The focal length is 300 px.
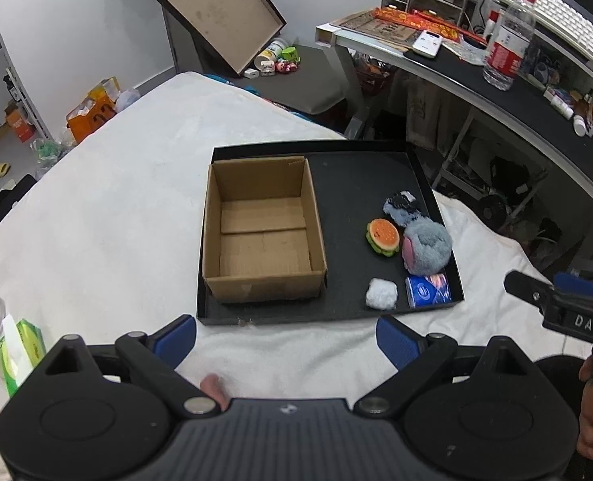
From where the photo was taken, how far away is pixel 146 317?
16.01 inches

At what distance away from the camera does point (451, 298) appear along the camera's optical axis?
42.9 cm

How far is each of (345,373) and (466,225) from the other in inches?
13.70

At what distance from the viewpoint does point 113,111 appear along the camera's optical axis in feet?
4.018

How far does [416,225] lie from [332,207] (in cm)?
15.1

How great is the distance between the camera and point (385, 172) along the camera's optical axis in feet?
1.847

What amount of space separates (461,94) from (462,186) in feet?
1.571

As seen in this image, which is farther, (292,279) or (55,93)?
(55,93)

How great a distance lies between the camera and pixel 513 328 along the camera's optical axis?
1.340 ft

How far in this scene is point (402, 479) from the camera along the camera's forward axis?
3.6 cm

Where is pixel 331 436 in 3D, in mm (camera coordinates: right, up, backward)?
(7, -38, -49)

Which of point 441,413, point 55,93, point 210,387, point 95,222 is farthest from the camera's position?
point 55,93

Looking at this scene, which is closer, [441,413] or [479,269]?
[441,413]

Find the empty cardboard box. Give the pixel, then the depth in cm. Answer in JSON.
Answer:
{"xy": [262, 224], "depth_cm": 48.6}

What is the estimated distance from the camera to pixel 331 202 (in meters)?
0.524

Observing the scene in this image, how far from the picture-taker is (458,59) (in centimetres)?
44.6

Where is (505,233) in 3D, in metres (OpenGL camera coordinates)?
(0.663, 0.027, -0.782)

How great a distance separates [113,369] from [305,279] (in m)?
0.294
